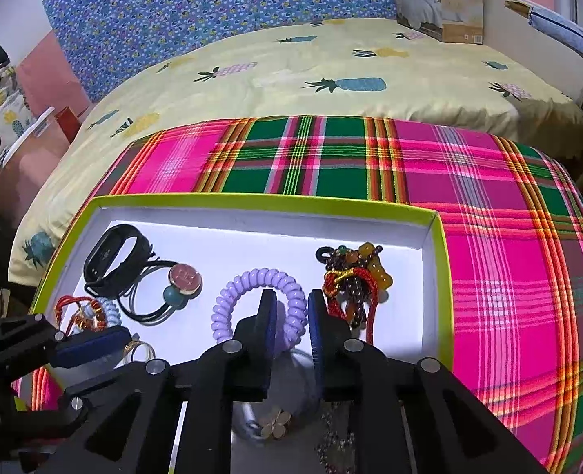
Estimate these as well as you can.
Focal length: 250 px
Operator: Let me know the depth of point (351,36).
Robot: It's roughly 72.4cm from the lens.
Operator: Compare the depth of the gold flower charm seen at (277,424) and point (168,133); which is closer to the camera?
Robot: The gold flower charm seen at (277,424).
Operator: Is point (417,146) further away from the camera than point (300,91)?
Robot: No
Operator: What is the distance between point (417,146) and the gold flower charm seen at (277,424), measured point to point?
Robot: They're about 22.2cm apart.
